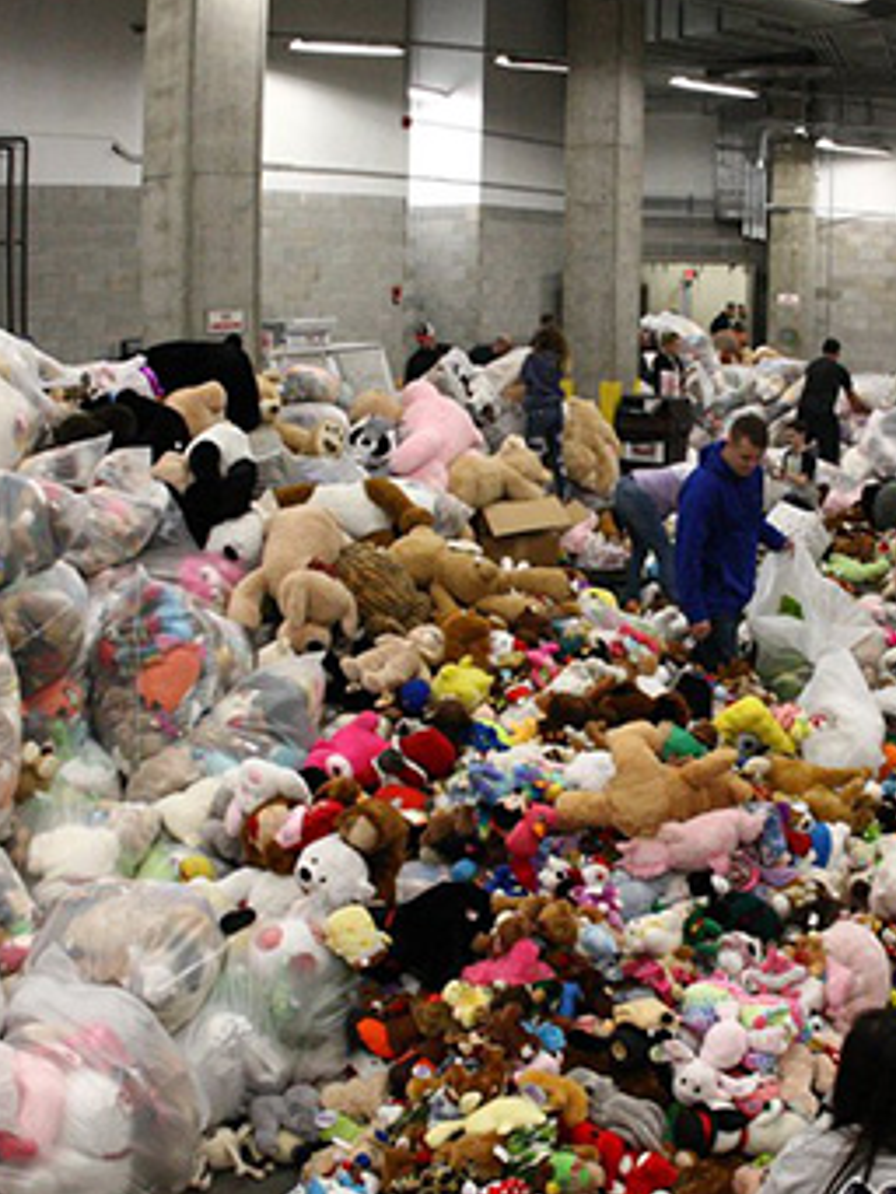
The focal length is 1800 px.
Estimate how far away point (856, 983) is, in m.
5.283
